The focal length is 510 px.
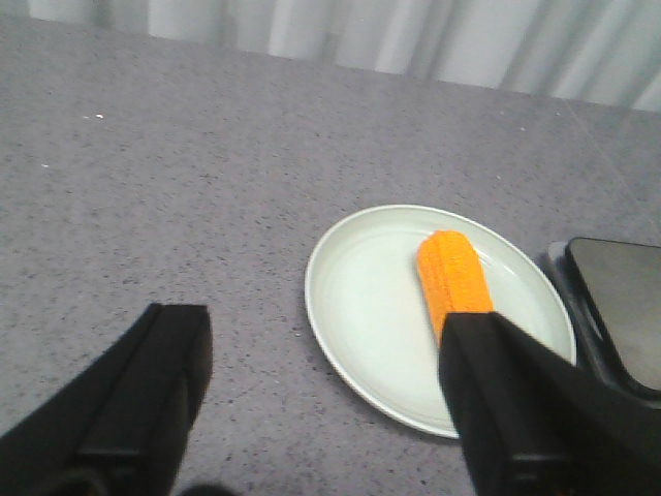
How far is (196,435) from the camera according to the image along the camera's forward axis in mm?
293

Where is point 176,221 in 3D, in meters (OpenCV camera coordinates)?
(-0.125, -0.003, 0.408)

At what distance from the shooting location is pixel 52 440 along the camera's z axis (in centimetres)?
7.1

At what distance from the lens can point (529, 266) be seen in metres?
0.41

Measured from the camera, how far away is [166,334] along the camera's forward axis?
3.80 inches

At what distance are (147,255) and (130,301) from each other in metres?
0.04

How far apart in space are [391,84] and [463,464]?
0.48m

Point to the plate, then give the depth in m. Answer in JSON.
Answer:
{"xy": [362, 311], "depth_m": 0.374}

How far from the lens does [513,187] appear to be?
0.54 m

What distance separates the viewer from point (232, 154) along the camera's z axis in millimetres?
486

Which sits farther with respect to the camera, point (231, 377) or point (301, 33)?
point (301, 33)

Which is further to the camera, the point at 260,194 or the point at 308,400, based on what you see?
the point at 260,194

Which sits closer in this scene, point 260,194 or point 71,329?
point 71,329

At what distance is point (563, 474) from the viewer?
74mm

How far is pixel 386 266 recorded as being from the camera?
0.41m

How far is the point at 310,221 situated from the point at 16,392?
0.24 m

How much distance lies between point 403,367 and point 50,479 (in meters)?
0.30

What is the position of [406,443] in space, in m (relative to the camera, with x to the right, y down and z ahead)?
(0.046, 0.134, 0.312)
